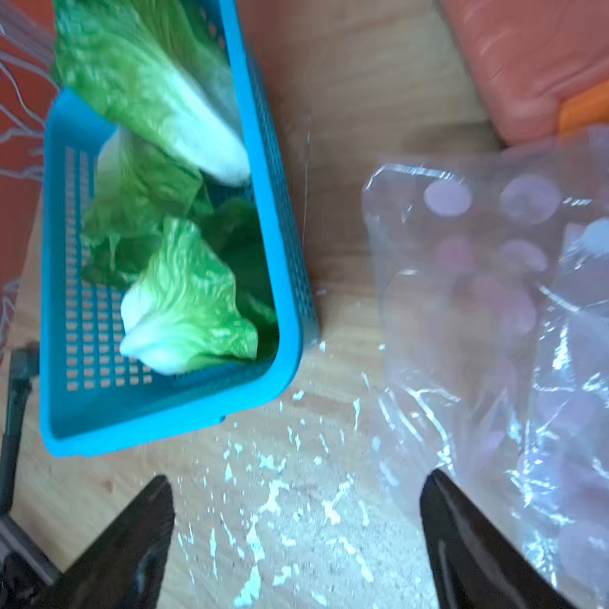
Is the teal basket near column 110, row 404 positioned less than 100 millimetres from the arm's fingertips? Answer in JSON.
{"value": false}
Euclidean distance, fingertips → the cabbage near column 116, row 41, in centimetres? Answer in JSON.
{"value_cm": 30.8}
